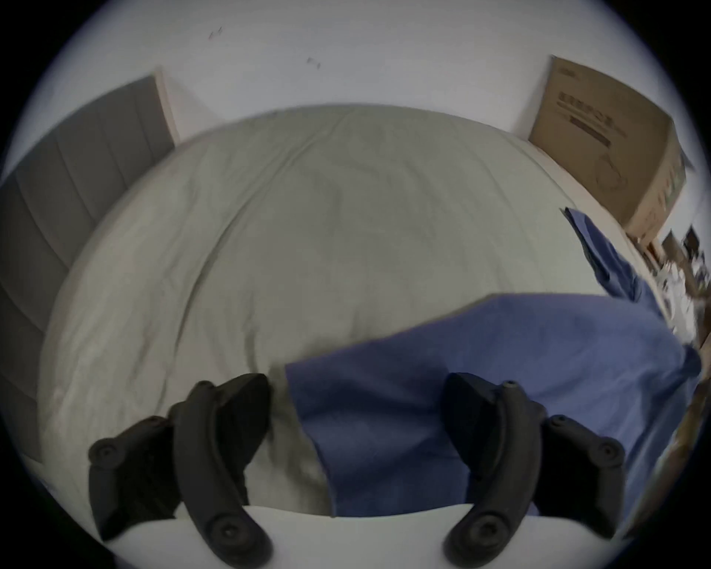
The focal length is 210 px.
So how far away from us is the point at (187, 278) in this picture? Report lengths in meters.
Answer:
Somewhere near 0.126 metres.
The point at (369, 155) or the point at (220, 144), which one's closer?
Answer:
The point at (369, 155) is closer.
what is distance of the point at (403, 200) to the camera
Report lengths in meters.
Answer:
The point at (403, 200) sits about 0.174 metres away.
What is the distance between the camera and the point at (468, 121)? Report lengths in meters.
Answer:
It's 0.486 metres away.
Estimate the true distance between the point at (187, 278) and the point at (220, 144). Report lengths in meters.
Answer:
About 0.373 metres, straight-line.
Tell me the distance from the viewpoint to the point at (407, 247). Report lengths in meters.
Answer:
Roughly 0.141 metres.
